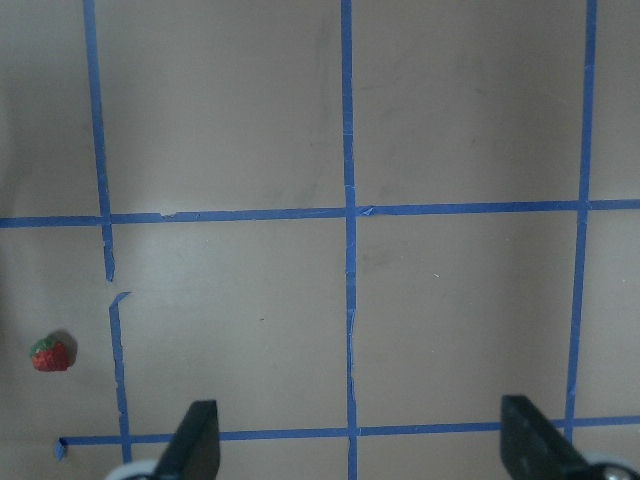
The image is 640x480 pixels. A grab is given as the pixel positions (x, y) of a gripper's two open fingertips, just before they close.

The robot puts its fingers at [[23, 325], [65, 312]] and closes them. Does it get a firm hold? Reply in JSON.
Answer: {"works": false, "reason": "misses"}

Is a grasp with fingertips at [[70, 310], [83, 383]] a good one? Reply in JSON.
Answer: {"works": false, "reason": "slips"}

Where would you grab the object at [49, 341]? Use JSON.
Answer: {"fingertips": [[29, 359], [82, 345]]}

